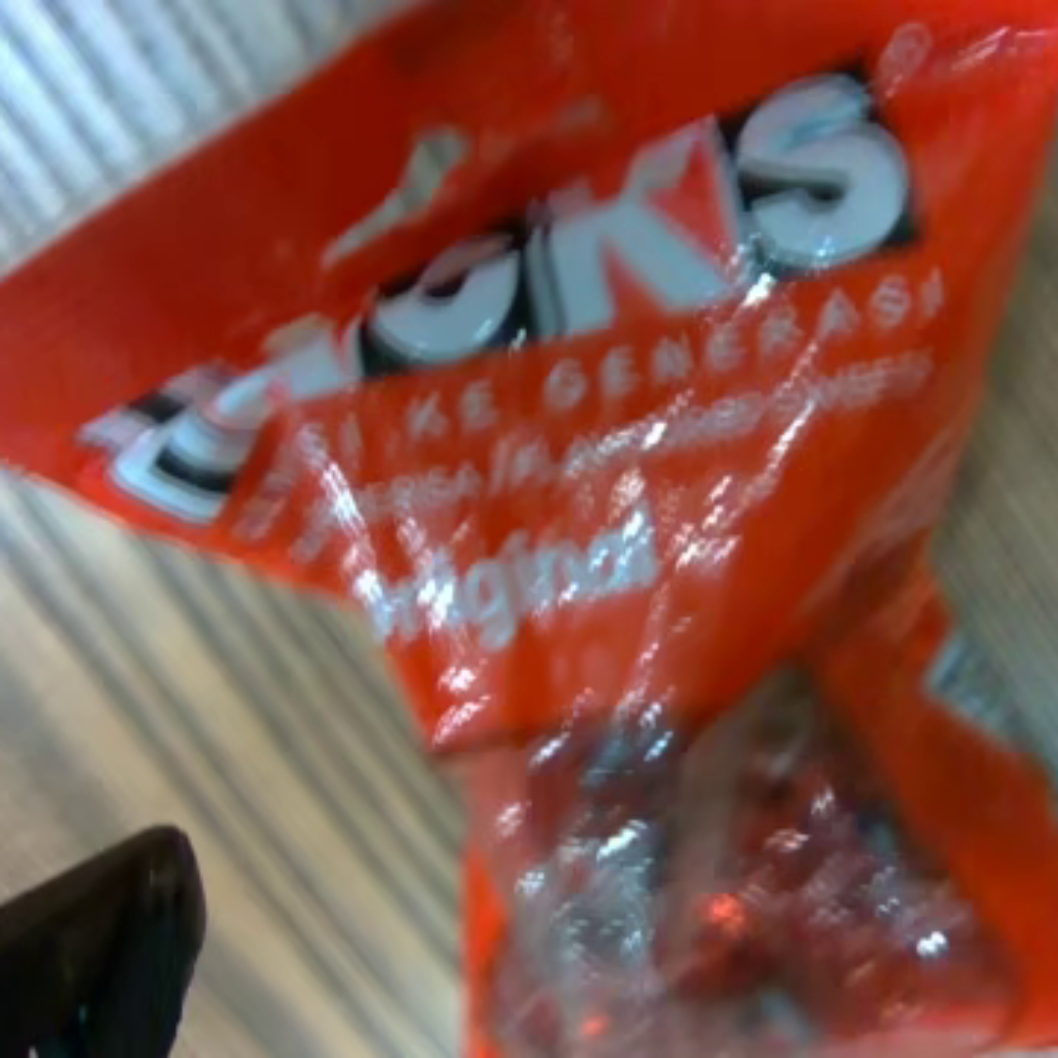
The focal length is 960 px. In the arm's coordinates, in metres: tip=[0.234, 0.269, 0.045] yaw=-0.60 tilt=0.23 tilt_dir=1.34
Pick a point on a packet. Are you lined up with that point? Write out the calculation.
Packet: pixel (553, 401)
Going straight down, the gripper lands at: (689, 674)
Error right in the picture ≈ -0.009 m
Error up in the picture ≈ 0.047 m
Picture right, in the arm's axes = (cos(yaw), sin(yaw)) = (cos(-0.60), sin(-0.60)) = (0.825, -0.565)
Picture up, in the arm's axes = (-sin(yaw), cos(yaw)) = (0.565, 0.825)
Move = error right * picture right + error up * picture up = -0.009 * (0.825, -0.565) + 0.047 * (0.565, 0.825) = (0.019, 0.044) m
New position = tip + move = (0.234, 0.269) + (0.019, 0.044) = (0.253, 0.313) m
Distance to move = sqrt(0.019^2 + 0.044^2) = 0.048 m
Lined up (within 0.02 m)? 0.048 >= 0.02, so no
